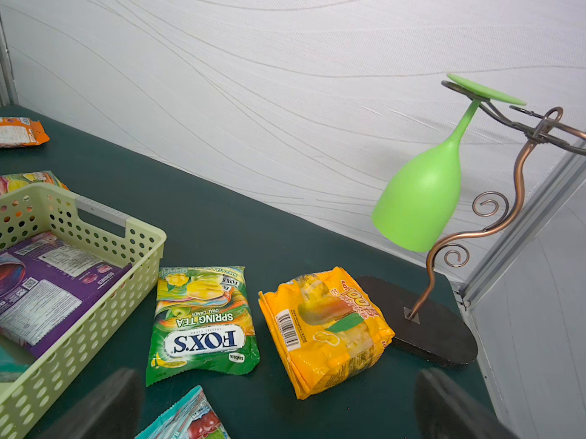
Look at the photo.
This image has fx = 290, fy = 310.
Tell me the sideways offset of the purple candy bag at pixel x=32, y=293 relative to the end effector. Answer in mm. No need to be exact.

left 291

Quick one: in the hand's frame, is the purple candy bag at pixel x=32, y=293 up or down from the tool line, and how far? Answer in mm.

down 134

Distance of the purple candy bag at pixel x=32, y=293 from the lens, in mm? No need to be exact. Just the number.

342

